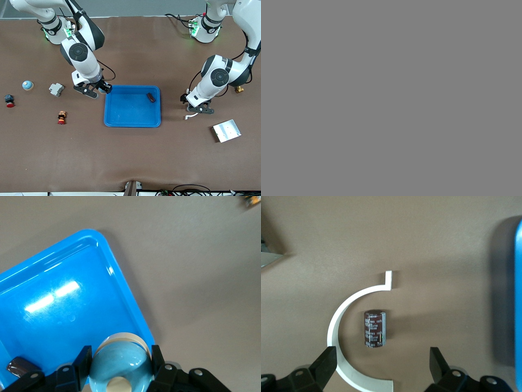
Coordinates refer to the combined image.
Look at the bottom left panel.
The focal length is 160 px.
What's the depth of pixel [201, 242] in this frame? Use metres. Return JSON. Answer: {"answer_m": 0.290}
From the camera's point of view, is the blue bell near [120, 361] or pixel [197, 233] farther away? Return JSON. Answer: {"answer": "pixel [197, 233]"}
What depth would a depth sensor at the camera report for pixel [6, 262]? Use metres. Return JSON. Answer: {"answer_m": 0.318}
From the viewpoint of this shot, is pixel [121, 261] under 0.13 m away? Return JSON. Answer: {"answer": false}
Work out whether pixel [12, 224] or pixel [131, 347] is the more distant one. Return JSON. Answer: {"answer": "pixel [12, 224]"}
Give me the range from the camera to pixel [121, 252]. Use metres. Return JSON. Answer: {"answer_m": 0.302}
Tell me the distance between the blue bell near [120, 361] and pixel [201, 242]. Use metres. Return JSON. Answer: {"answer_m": 0.261}
